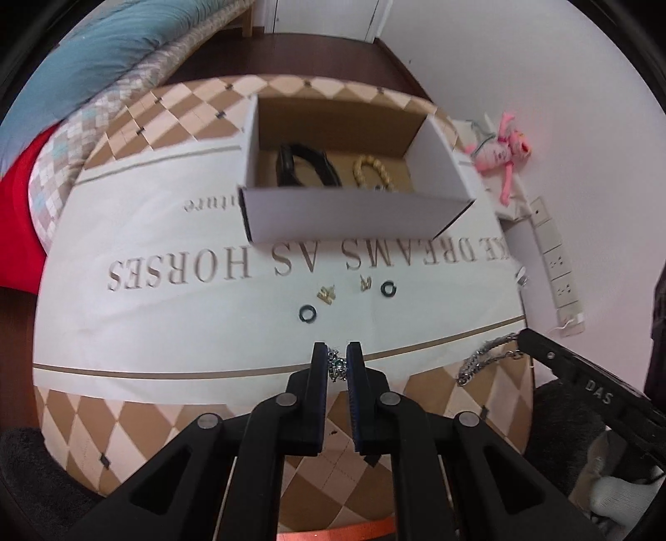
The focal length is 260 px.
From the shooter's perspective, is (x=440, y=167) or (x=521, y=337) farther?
(x=440, y=167)

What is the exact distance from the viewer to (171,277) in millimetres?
181

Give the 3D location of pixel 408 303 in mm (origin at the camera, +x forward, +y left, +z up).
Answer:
(215, -64, -18)

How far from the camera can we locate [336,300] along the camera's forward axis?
0.20 m

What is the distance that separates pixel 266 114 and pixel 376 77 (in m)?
1.52

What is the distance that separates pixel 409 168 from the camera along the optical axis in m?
0.27

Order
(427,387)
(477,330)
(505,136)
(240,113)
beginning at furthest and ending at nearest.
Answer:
(505,136), (240,113), (477,330), (427,387)

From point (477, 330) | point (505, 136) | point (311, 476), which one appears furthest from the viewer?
point (505, 136)

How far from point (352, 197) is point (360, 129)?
0.12 meters

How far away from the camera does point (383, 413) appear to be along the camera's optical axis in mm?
71

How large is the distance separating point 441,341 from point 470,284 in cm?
7.3

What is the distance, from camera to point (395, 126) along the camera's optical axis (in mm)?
230

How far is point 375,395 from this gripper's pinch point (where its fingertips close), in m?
0.05

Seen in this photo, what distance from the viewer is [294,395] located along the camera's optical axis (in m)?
0.07

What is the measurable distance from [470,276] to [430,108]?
32.1 centimetres

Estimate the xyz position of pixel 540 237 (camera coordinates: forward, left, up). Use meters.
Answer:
(0.614, -0.658, 0.144)

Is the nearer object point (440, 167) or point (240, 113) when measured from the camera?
point (440, 167)

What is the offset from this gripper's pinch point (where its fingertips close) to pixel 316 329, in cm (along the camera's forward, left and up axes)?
(6.2, 1.3, -0.1)

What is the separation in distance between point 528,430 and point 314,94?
52.3 centimetres

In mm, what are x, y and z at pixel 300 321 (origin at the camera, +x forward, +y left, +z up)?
(192, 26, -29)

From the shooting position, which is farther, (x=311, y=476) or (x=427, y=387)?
(x=427, y=387)

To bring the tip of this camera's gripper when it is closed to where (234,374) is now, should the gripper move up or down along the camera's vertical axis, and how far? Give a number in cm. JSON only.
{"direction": "down", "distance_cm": 3.2}

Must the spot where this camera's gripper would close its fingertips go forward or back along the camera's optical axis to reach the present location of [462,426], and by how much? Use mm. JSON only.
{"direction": "back", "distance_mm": 72}

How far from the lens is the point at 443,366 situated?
0.665 feet

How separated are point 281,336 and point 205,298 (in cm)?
6.8

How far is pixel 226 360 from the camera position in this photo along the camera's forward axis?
0.562 ft

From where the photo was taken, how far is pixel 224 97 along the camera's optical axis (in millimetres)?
266
